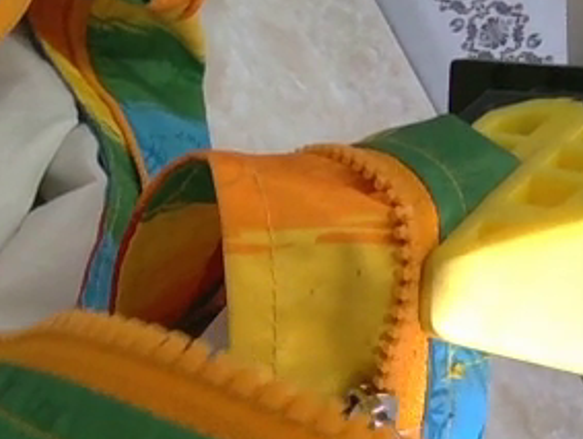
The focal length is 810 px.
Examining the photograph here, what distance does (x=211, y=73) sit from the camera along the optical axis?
483 millimetres

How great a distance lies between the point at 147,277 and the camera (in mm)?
154

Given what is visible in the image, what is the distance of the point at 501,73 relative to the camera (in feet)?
0.68

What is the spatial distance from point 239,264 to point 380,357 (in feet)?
0.10

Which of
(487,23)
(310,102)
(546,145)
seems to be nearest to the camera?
(546,145)

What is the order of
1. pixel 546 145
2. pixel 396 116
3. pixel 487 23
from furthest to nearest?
pixel 487 23 > pixel 396 116 > pixel 546 145

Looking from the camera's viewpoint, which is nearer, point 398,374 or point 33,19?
point 398,374

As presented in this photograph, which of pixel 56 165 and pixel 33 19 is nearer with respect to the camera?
pixel 56 165

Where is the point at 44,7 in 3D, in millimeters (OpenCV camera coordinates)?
(-106, -91, 370)

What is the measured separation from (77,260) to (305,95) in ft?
1.00

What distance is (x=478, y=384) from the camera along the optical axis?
0.15 m

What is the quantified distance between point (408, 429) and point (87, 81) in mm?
265

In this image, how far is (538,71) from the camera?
0.656ft

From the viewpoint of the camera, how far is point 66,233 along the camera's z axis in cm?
29.1

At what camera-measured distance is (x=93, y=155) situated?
12.58 inches

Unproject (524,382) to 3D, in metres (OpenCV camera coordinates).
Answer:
(0.175, 0.122, 0.591)

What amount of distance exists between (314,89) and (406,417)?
0.46 m

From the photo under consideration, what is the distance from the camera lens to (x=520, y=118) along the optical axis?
0.17 metres

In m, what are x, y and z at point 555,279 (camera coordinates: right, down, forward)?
(0.045, 0.010, 0.136)

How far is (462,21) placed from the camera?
813mm

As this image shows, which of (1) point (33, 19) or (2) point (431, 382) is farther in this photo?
(1) point (33, 19)

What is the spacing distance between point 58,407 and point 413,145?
83 mm

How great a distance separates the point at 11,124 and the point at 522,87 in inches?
7.17
